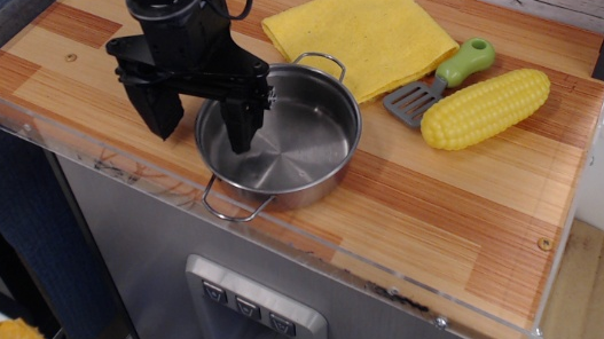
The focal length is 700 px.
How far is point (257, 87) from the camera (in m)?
0.39
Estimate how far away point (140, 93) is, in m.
0.41
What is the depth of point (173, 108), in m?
0.44
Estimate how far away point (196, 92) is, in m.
0.40
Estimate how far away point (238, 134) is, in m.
0.40
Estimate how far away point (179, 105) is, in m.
0.45
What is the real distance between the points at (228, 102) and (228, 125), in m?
0.02
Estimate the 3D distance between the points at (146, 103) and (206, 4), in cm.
7.7
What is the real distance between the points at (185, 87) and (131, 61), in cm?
3.7
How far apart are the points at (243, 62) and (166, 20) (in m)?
0.05
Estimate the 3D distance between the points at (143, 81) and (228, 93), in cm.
5.6
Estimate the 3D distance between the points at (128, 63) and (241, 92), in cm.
7.4
